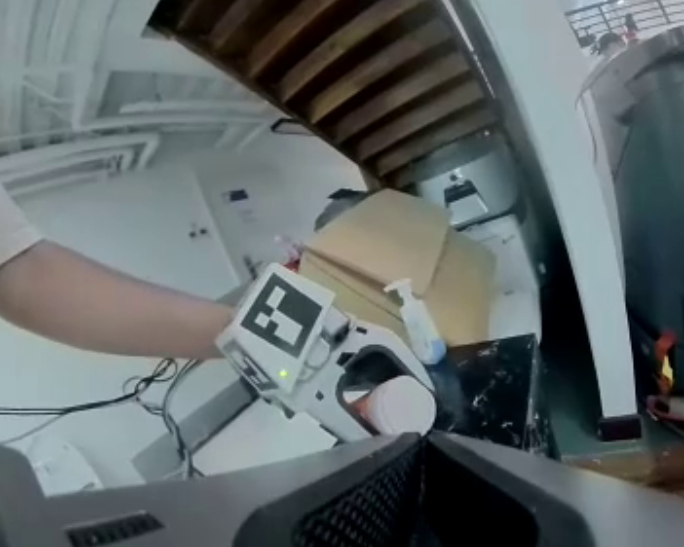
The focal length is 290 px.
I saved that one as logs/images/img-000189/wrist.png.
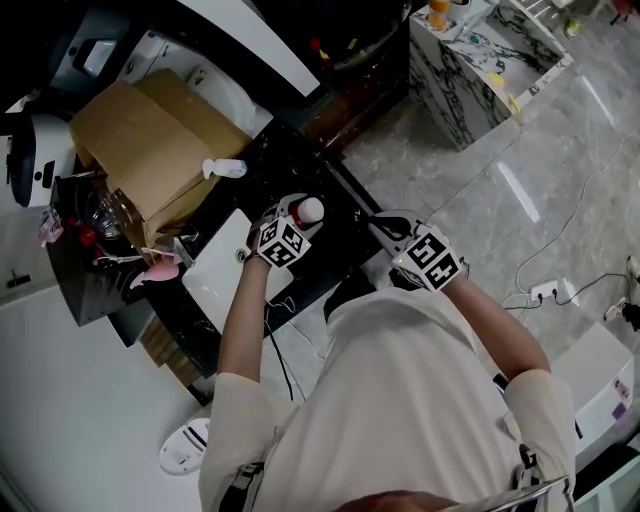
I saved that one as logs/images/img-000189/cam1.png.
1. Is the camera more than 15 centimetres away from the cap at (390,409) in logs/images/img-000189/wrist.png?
Yes.
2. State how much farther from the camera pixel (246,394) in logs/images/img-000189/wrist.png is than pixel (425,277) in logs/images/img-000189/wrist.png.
Taking pixel (425,277) in logs/images/img-000189/wrist.png as the reference, pixel (246,394) in logs/images/img-000189/wrist.png is farther away by 29.9 centimetres.
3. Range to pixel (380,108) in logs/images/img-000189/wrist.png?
Pixel (380,108) in logs/images/img-000189/wrist.png sits 201.7 centimetres from the camera.
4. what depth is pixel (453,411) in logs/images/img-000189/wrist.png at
Measured from the camera, pixel (453,411) in logs/images/img-000189/wrist.png is 37.4 centimetres away.
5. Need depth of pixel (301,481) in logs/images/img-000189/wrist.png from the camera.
Pixel (301,481) in logs/images/img-000189/wrist.png sits 6.9 centimetres from the camera.
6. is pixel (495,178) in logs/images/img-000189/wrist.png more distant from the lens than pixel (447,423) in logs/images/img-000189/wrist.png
Yes.
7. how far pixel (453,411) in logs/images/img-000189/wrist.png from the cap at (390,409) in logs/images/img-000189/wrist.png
The 3D distance between pixel (453,411) in logs/images/img-000189/wrist.png and the cap at (390,409) in logs/images/img-000189/wrist.png comes to 18.0 centimetres.
